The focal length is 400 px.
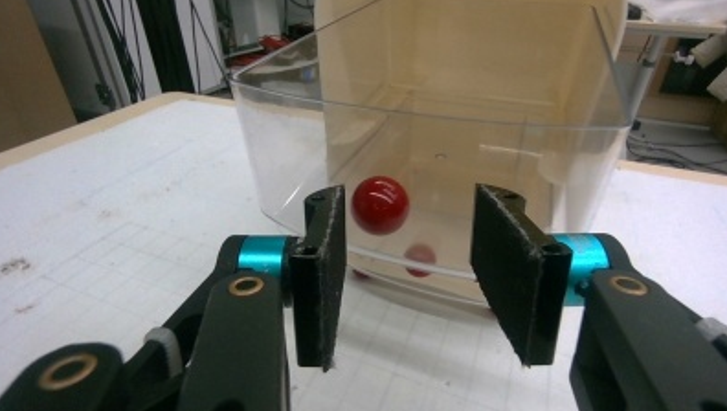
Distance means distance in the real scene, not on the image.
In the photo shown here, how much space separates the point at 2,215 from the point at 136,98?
937mm

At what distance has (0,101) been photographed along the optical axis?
4.776 feet

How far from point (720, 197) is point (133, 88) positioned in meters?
1.308

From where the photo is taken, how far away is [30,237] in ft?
1.058

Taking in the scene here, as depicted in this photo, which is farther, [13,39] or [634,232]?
[13,39]

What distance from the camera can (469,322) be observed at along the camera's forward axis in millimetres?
242

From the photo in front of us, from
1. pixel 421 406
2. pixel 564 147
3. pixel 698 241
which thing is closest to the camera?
pixel 564 147

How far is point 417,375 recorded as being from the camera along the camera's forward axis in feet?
0.699

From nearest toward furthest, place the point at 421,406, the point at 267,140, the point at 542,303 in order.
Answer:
the point at 542,303 → the point at 267,140 → the point at 421,406

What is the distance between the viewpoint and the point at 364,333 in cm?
23.7

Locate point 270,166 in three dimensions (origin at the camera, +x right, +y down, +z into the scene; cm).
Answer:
(-3.6, -1.5, 15.4)

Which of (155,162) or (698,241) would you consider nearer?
(698,241)

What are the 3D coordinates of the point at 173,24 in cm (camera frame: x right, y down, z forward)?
(-59.6, -56.9, 125.1)

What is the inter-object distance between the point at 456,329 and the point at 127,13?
1357 millimetres

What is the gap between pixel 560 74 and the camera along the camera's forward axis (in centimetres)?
28.1

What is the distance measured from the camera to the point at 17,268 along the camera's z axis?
0.290m

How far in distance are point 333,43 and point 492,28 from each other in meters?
0.147

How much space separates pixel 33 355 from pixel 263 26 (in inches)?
120.24

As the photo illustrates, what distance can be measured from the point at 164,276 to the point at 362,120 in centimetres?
21.9

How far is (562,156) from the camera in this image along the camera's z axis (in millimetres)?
118

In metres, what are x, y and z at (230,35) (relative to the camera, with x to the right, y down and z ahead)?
(-0.957, -1.225, 2.870)

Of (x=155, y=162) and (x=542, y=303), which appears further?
(x=155, y=162)

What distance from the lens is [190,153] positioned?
449 mm
